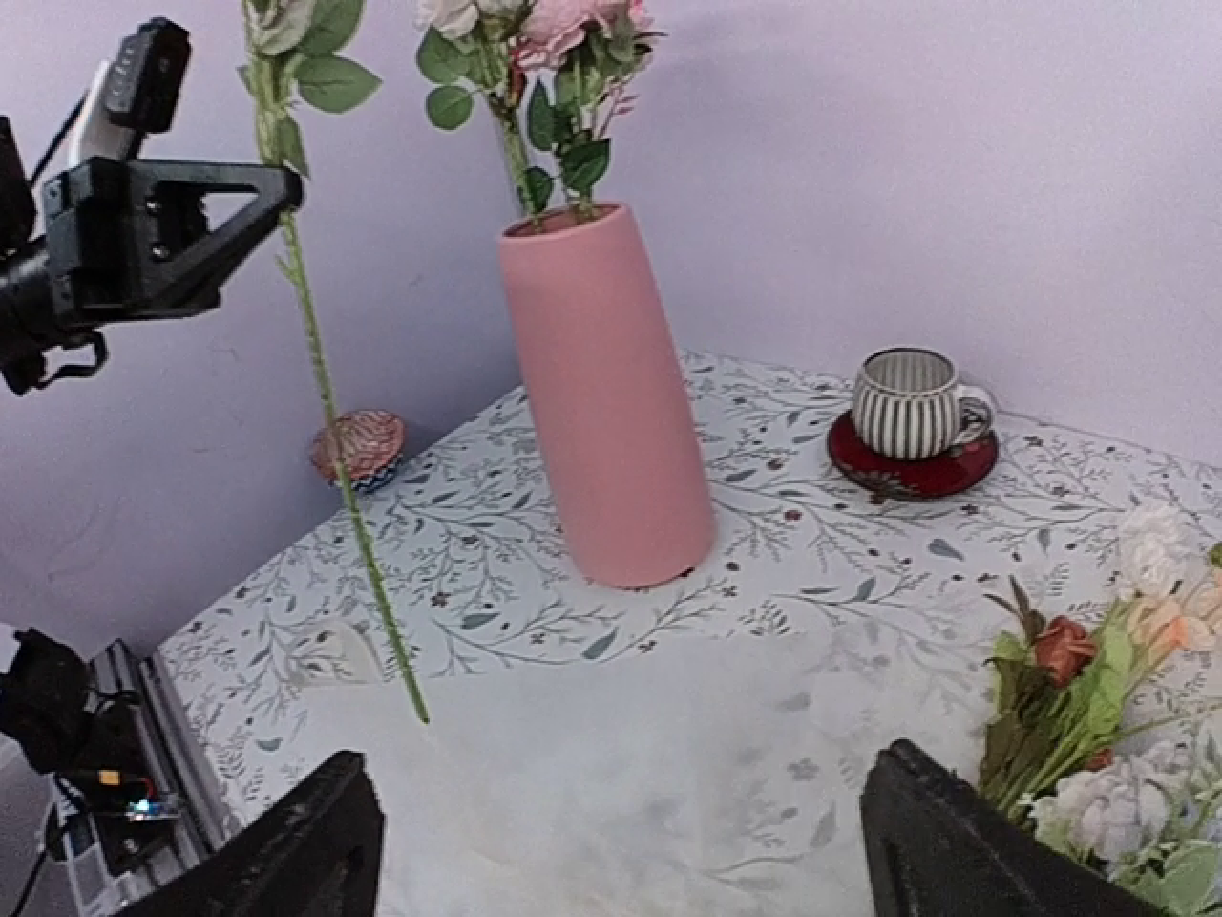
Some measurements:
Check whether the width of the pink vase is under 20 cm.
Yes.
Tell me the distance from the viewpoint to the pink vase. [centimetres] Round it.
39 cm from the camera.
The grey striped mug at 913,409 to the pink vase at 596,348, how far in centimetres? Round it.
About 27 cm, straight-line.
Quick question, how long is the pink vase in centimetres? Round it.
Roughly 28 cm.
